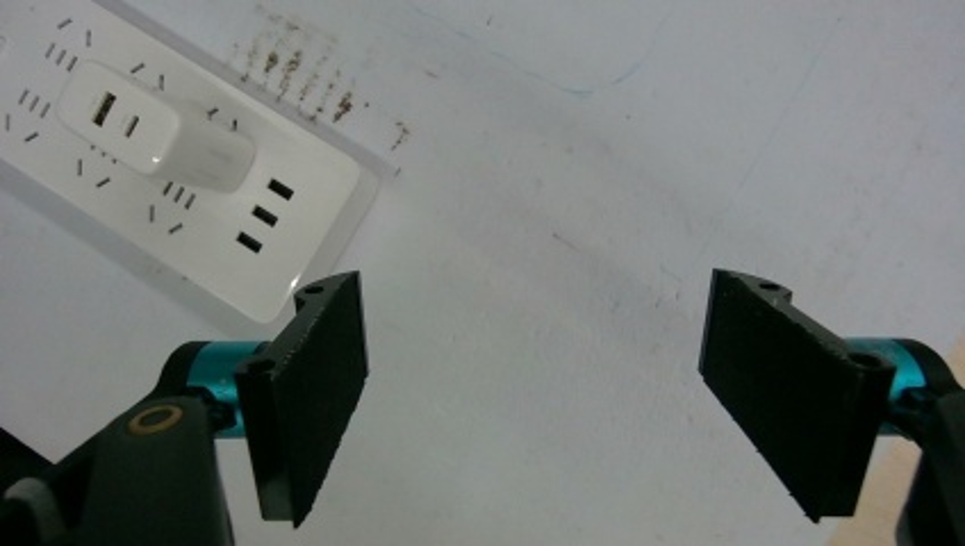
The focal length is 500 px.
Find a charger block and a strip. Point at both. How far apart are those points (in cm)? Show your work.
Charger block: at (153, 142), depth ≈ 17.9 cm
Strip: at (297, 240), depth ≈ 22.0 cm
Difference in the image plane ≈ 5.0 cm
Depth difference = 22.0 - 17.9 = 4.1 cm
Distance = √(difference in the image plane² + depth difference²) = √(5.0² + 4.1²) = 6.5 cm
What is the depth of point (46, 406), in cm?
25.8
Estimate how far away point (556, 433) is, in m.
0.239
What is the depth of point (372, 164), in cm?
24.8
